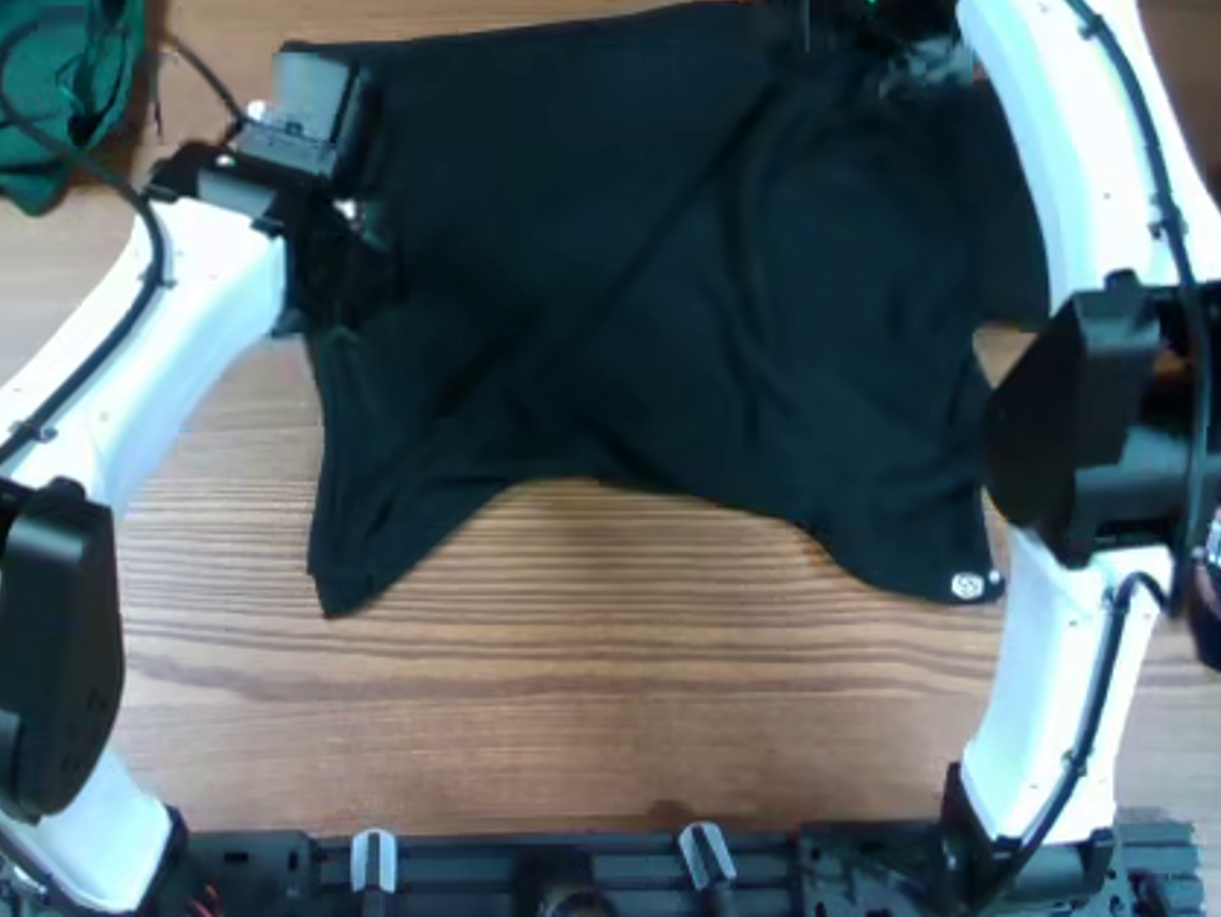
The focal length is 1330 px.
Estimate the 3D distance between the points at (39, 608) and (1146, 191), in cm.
44.0
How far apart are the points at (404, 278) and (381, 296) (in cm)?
1.7
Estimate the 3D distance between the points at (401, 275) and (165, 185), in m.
0.21
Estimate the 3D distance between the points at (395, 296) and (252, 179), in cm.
18.8
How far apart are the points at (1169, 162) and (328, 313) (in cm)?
44.7
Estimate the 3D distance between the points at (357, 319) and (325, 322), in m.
0.02
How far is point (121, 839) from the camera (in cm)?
63.5
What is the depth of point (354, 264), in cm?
74.8
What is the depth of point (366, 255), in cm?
78.2
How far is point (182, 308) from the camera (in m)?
0.53
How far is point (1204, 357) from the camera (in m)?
0.56
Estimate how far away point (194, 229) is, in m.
0.57
